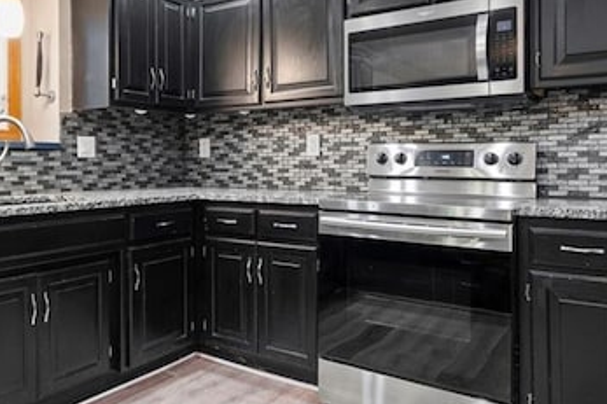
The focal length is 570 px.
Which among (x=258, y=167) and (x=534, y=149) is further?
(x=258, y=167)

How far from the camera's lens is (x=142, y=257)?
8.97 ft

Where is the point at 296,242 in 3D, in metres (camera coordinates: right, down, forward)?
(-0.04, 0.19, 2.80)

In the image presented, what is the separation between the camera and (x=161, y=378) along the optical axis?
9.33 ft

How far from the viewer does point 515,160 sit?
9.26ft

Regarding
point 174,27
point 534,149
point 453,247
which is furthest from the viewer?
point 174,27

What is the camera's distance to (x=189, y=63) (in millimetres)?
3416

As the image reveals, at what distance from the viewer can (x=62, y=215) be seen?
7.53 feet

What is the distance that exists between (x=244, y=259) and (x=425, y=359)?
981mm

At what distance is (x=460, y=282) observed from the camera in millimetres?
2386

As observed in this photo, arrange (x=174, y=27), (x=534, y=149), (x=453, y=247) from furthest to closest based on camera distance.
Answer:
(x=174, y=27) > (x=534, y=149) > (x=453, y=247)

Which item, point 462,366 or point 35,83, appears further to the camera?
point 35,83

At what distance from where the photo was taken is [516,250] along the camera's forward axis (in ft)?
7.65

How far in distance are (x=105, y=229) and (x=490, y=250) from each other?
160 cm

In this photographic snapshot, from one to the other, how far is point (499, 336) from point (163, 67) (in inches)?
87.1

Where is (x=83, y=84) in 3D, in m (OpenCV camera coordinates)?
(-1.22, -0.65, 2.98)

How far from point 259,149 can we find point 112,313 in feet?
4.76

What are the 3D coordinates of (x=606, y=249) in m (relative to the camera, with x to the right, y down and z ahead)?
(1.04, 0.16, 2.20)

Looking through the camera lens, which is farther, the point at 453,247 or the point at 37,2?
the point at 37,2

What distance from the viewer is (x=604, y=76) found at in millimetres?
2450

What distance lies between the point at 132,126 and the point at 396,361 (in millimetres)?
2047

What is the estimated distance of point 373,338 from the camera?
8.47ft

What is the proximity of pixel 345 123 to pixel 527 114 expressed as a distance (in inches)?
36.3
